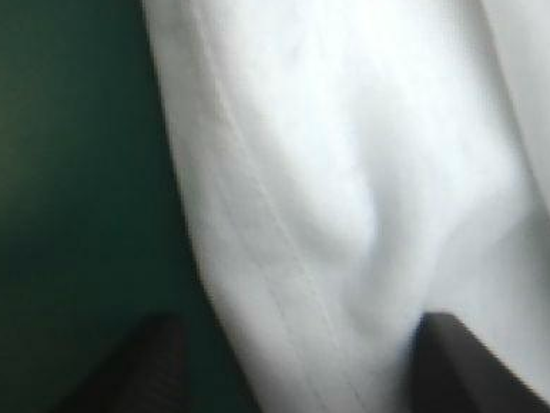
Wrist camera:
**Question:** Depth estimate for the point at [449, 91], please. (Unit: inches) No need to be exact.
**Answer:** The depth is 5 inches.

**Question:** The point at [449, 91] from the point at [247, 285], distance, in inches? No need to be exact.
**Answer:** It comes to 2 inches.

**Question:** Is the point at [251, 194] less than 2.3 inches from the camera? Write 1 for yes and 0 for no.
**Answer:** 0

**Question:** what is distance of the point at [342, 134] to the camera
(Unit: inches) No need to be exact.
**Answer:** Approximately 5 inches.

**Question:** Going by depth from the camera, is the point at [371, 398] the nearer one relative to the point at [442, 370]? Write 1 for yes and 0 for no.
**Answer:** 0

